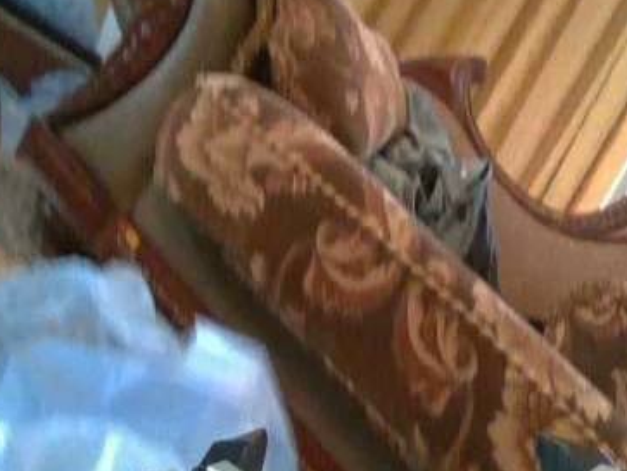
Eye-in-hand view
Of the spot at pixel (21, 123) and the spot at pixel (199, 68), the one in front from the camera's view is the spot at pixel (199, 68).
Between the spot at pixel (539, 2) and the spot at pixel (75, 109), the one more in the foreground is the spot at pixel (75, 109).
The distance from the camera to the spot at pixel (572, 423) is 0.71 metres.
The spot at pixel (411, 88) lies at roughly 1.78 metres from the camera.
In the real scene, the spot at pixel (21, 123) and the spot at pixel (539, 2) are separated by 1.93 metres, point to point.
